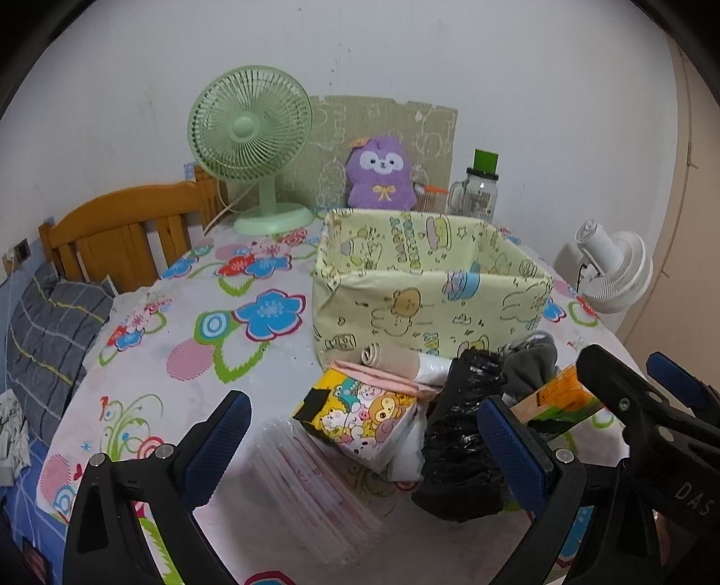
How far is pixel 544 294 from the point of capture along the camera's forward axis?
0.198 m

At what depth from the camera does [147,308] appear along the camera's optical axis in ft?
0.954

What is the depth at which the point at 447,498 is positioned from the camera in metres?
0.123

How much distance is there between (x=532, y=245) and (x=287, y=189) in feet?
2.421

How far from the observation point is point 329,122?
52.9cm

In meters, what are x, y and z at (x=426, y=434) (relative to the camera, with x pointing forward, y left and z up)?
(0.156, -0.039, -0.074)

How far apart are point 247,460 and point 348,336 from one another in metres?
0.122

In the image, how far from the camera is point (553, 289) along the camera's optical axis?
15.42 inches

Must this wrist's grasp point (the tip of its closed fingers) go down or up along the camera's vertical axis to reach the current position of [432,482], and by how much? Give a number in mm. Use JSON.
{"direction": "down", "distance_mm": 62}

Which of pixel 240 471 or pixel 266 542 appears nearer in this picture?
pixel 266 542

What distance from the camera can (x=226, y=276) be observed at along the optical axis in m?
0.364

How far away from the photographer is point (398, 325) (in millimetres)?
205

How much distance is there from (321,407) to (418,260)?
223mm

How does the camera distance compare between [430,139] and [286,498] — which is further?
[430,139]

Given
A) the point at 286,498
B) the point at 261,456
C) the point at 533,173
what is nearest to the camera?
the point at 286,498

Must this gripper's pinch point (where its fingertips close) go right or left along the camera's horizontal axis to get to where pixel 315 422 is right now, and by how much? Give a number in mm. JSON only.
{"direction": "left", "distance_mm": 31}

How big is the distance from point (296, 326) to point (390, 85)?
0.590 metres

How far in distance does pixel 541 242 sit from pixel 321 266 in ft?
2.718

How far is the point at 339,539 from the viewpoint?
12.4 centimetres

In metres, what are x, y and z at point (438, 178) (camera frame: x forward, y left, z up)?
(0.623, -0.190, 0.343)

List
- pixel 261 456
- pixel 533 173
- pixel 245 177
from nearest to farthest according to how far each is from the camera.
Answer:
pixel 261 456 → pixel 245 177 → pixel 533 173

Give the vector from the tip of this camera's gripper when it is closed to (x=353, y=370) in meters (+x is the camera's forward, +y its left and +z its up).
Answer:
(0.065, 0.007, -0.006)

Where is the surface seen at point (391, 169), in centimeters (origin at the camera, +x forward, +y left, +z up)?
(51.6, -5.9, 30.0)

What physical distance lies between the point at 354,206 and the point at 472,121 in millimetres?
387

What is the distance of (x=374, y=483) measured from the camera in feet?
0.536

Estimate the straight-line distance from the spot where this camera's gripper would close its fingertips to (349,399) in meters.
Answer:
0.056

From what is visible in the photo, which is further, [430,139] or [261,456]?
[430,139]
